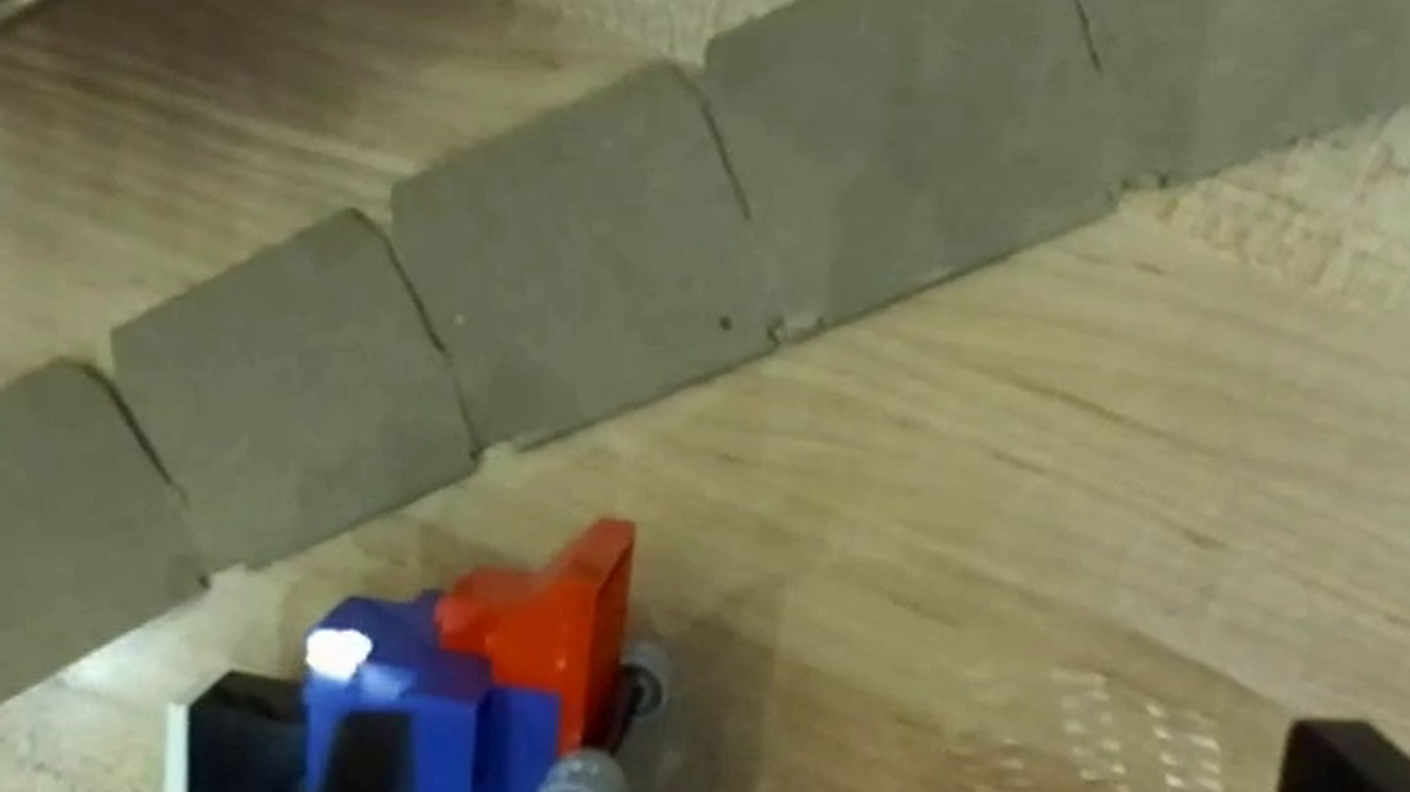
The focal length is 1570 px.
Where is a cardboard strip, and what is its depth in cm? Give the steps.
Position in the image: (283, 373)
Endpoints: (163, 464), (427, 332)
Apparent size = sqrt((427 - 163)**2 + (464 - 332)**2) = 295 px
Physical size ~ 4.9 cm
Depth = focal length * physical size / apparent size = 1570 * 4.9 / 295 = 26.1 cm
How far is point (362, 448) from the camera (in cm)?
24.8
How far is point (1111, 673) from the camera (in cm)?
24.5
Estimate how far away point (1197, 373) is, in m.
0.229
